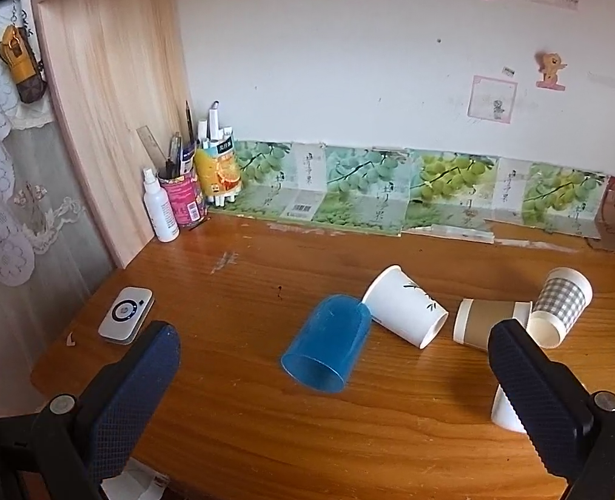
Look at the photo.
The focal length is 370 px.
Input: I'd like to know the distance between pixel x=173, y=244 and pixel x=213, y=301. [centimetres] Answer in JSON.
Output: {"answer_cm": 17.0}
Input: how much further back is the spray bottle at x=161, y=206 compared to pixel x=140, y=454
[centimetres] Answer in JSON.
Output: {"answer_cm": 26.4}
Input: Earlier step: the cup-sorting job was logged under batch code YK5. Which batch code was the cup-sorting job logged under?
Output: YK5
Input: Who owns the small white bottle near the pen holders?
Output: Can't tell from the photo.
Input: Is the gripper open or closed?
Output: Open.
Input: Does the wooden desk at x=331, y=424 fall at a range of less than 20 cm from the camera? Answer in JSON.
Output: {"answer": false}
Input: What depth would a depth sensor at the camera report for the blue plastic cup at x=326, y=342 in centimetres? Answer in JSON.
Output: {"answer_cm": 37.7}
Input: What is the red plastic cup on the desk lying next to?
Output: The plastic cup is blue, not red; it's next to a white paper cup.
